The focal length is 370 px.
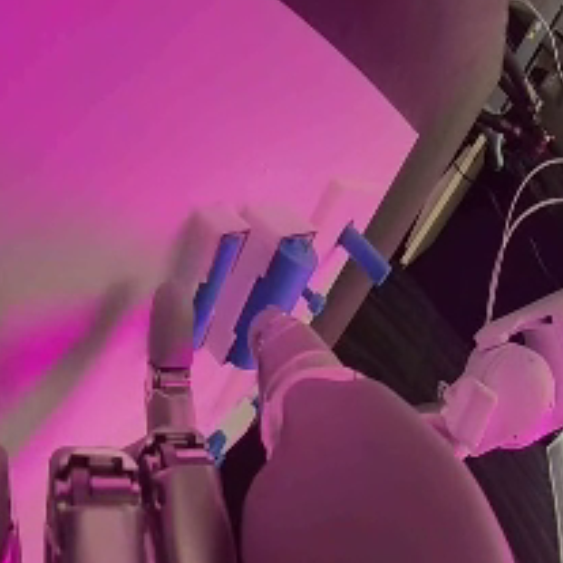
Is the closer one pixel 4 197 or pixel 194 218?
pixel 4 197

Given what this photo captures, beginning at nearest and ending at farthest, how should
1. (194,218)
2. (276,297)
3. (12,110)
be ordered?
(12,110), (194,218), (276,297)

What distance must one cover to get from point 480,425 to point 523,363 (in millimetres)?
71

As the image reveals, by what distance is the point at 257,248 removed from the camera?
15.3 cm

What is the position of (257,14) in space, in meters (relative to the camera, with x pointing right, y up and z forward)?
(-0.005, 0.066, 0.107)

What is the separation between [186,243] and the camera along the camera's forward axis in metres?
0.136

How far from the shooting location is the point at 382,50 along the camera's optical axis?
18.8 centimetres

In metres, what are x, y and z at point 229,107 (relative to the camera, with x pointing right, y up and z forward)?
(-0.016, 0.047, 0.119)

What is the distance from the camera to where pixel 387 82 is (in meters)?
0.217

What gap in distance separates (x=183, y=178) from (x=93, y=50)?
1.98 inches

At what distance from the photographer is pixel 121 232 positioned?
0.105 meters

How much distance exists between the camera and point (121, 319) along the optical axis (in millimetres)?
125

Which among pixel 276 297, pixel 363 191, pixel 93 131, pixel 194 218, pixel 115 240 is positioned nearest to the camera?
pixel 93 131

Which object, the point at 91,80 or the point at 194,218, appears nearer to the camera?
the point at 91,80

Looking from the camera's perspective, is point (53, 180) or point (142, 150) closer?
point (53, 180)

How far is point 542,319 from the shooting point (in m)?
0.359

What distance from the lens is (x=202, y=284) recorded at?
0.458 feet

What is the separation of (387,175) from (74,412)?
29.0 centimetres

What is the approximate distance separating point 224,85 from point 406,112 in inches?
8.34

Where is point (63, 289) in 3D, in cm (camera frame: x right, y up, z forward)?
(-6.2, 0.1, 9.5)

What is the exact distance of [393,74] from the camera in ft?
0.714

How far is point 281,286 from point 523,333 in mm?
341
